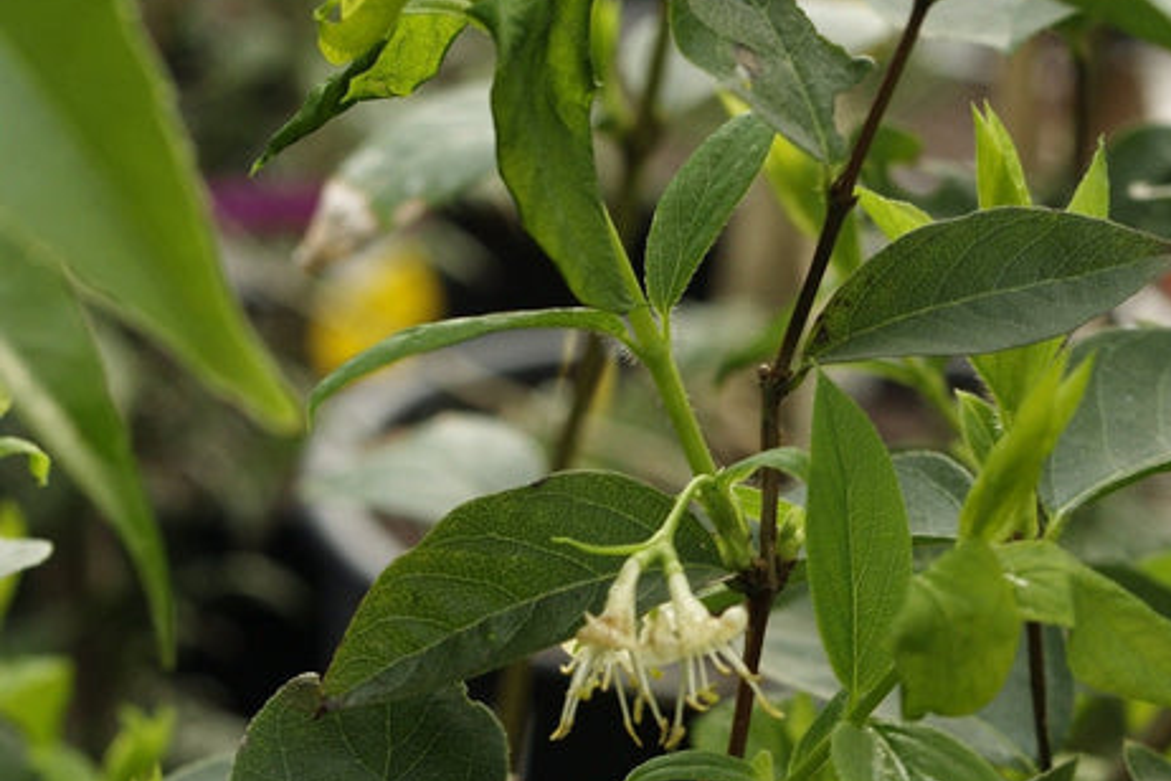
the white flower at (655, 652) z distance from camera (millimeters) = 374
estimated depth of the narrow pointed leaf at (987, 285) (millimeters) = 384
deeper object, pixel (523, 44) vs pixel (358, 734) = pixel (358, 734)
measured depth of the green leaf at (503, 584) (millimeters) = 386
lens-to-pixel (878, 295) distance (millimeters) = 389
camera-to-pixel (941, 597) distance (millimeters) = 344
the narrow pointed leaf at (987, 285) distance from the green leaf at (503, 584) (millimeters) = 77
